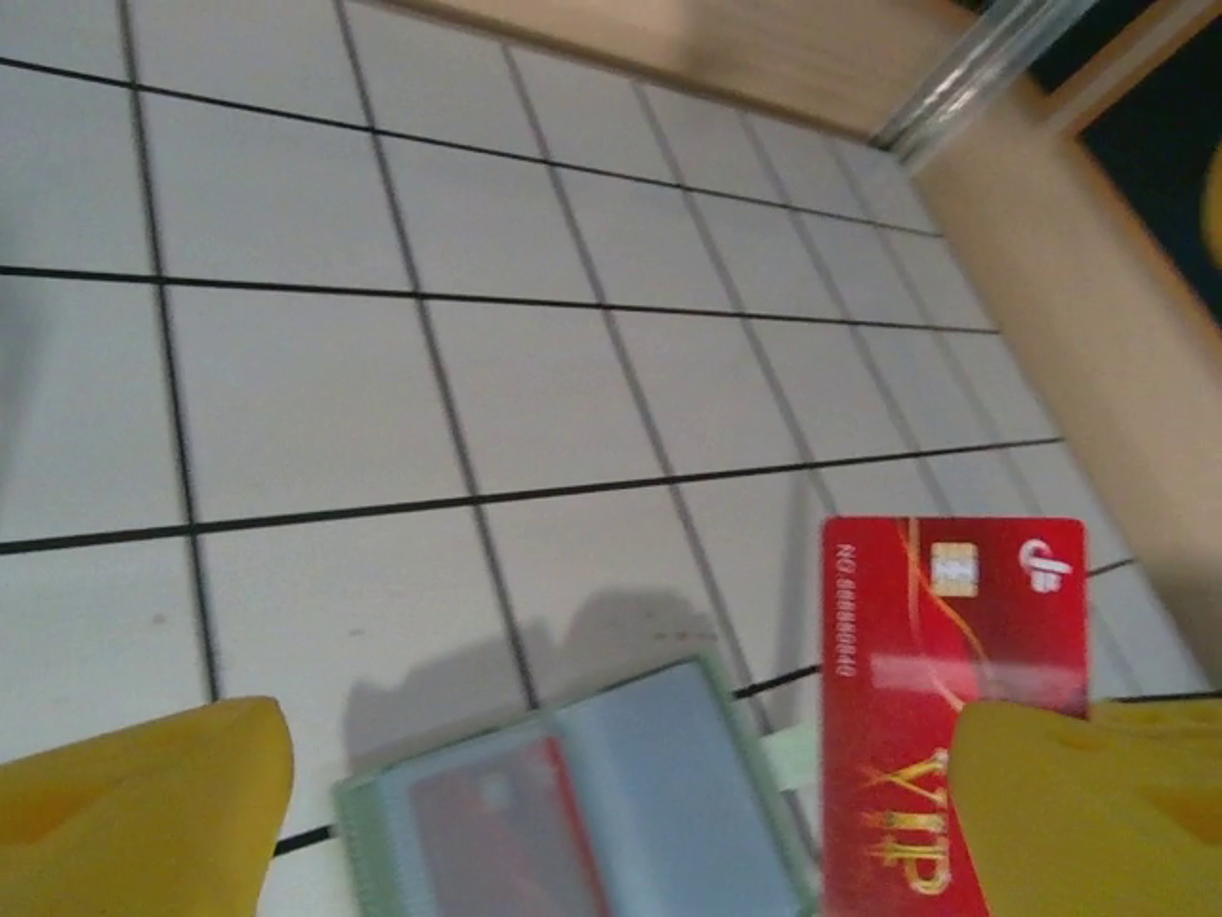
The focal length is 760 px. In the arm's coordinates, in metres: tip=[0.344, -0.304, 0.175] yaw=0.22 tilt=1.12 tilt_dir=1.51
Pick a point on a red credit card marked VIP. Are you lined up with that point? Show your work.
Red credit card marked VIP: pixel (946, 660)
Spot straight below the gripper: (325, 860)
Gap right in the image: about 0.086 m
Gap up in the image: about 0.028 m
Image right, in the arm's axes = (cos(yaw), sin(yaw)) = (cos(0.22), sin(0.22)) = (0.976, 0.218)
Image up, in the arm's axes = (-sin(yaw), cos(yaw)) = (-0.218, 0.976)
Move = gap right * image right + gap up * image up = 0.086 * (0.976, 0.218) + 0.028 * (-0.218, 0.976) = (0.078, 0.046) m
Target = tip + move = (0.344, -0.304) + (0.078, 0.046) = (0.422, -0.258) m
Length of the move = sqrt(0.078^2 + 0.046^2) = 0.091 m
Lined up (within 0.02 m)? 0.091 >= 0.02, so no
